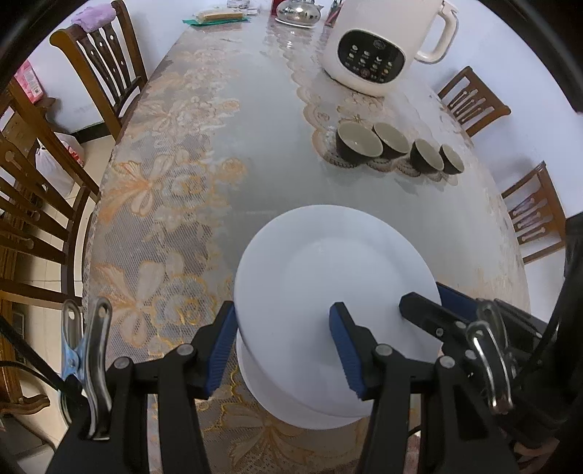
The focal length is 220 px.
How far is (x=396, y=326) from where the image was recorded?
0.427 feet

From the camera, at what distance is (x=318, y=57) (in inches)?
12.87

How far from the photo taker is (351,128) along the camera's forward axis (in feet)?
0.780

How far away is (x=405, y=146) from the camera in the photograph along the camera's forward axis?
25.1 cm

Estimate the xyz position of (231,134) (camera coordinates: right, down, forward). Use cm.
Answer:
(-6.1, -13.5, 23.4)

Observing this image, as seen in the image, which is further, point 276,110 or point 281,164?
point 276,110

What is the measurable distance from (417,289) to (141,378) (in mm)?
174

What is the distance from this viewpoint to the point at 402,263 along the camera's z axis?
0.153 meters

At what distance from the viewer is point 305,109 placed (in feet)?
0.906

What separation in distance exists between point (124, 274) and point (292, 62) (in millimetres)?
464

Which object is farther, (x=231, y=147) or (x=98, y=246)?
(x=231, y=147)

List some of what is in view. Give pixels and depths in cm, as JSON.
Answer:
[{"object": "tabletop", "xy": [226, 153], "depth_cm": 22.3}]

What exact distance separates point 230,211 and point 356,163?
15.8 cm

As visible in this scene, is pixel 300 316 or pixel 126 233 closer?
pixel 300 316

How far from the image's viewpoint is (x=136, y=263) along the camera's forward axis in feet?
0.555

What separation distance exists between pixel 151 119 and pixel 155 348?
277mm

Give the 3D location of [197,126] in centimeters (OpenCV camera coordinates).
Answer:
(-10.5, -15.1, 23.1)

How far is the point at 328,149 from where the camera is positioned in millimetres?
254
